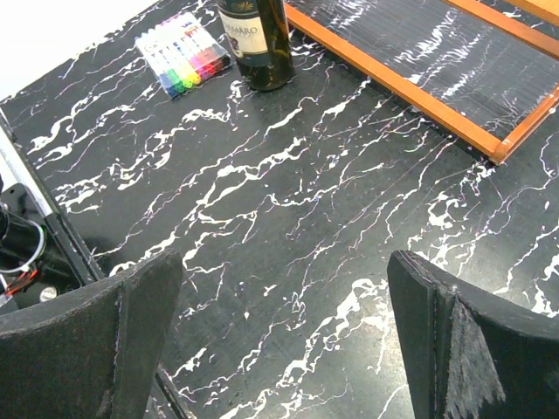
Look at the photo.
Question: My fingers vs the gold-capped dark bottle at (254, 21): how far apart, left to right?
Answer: left: 4.3 cm

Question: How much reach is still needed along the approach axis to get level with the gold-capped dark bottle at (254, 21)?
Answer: approx. 34.2 cm

